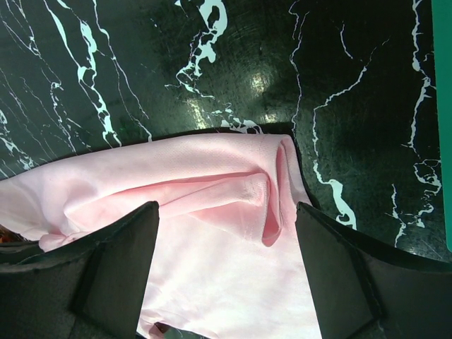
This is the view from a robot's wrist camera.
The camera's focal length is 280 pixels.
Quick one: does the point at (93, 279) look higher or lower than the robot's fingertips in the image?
lower

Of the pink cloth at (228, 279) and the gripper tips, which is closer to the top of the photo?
the gripper tips

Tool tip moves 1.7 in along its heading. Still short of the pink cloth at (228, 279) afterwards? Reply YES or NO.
NO

